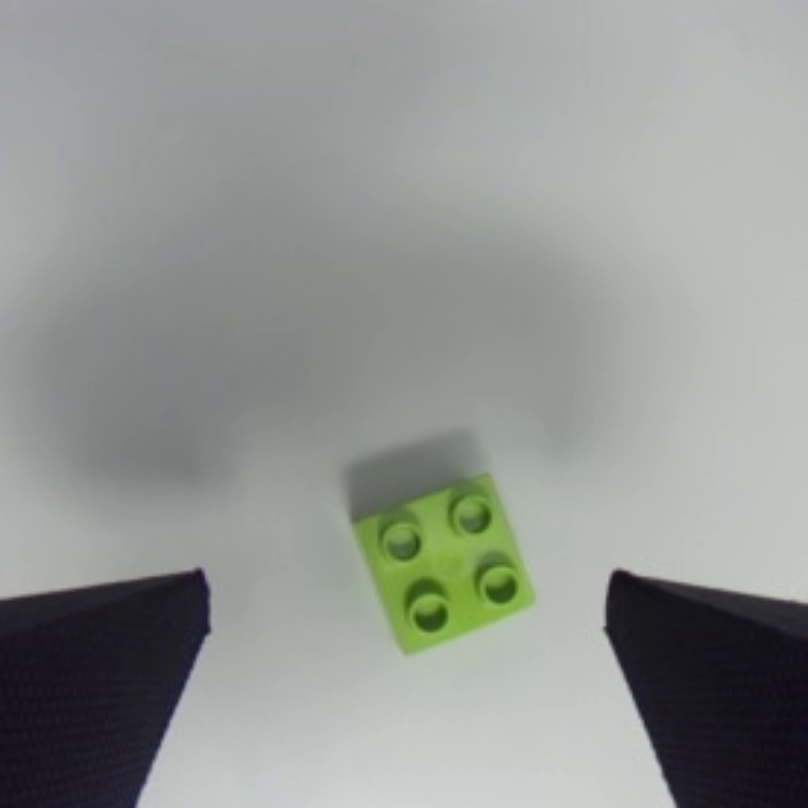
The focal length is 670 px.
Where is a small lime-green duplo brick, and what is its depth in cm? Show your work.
Location: (437, 548)
Edges: (379, 589), (513, 538)
Apparent span = √((513 − 379)² + (589 − 538)²) = 143 px
Actual span ≈ 3.1 cm
Distance from the camera = focal length × actual span / apparent span = 670 × 3.1 / 143 = 14.5 cm
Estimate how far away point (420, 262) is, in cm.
17.3
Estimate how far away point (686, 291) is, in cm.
18.4
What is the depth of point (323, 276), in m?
0.169
